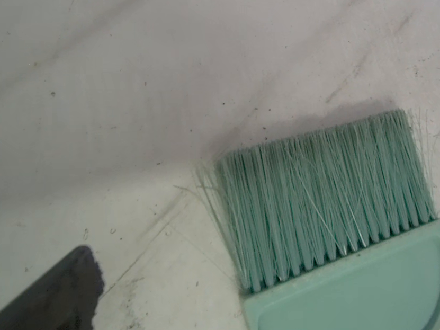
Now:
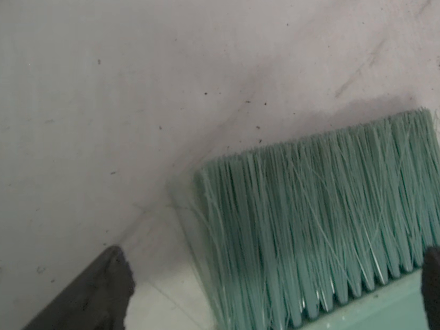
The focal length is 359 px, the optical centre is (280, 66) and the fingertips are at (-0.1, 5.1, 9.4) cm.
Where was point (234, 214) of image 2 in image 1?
[246, 193]
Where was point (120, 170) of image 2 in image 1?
[164, 161]
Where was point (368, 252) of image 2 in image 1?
[352, 223]
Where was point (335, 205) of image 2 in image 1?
[325, 187]
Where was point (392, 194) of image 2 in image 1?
[372, 178]
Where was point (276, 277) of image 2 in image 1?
[279, 239]
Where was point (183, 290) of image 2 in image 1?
[212, 247]
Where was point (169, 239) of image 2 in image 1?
[200, 211]
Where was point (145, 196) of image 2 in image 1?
[182, 180]
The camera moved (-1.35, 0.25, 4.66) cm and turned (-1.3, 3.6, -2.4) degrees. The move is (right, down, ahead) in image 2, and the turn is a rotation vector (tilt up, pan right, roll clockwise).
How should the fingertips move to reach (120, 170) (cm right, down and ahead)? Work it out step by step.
Same point in image 1: (164, 161)
Lens distortion: small
Without the rotation = (164, 161) rotated by (1.3, -3.6, 2.4) degrees = (135, 149)
Parallax in y = 149 - 170 = -21 px
Pixels from centre = 149 - 66 = 83 px
Depth = (focal length * move down - pixels from centre * move ahead) / parallax = (359 * 0.25 - 83 * 4.66) / (-21) = (89.75 - 386.78) / (-21) = -297.03 / (-21) = 14.1 cm
Right of the camera ≈ -6.3 cm
Down from the camera ≈ 3.8 cm
Offset = (right, down, depth) - fingertips = (-6.3, 3.8, 14.1) - (-0.1, 5.1, 9.4) = (-6.2, -1.3, 4.7) cm
Would the fingertips close on that exact spot? no
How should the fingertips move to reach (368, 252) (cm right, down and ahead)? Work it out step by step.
Same point in image 1: (352, 223)
Lens distortion: small
Without the rotation = (352, 223) rotated by (1.3, -3.6, 2.4) degrees = (322, 214)
Parallax in x = 322 - 368 = -46 px
Pixels from centre = 322 - 280 = 42 px
Depth = (focal length * move right - pixels from centre * move ahead) / parallax = (359 * (-1.35) - 42 * 4.66) / (-46) = (-484.65 - 195.72) / (-46) = -680.37 / (-46) = 14.8 cm
Right of the camera ≈ 3.7 cm
Down from the camera ≈ 7.2 cm
Offset = (right, down, depth) - fingertips = (3.7, 7.2, 14.8) - (-0.1, 5.1, 9.4) = (3.8, 2.1, 5.4) cm
Would the fingertips close on that exact spot? no
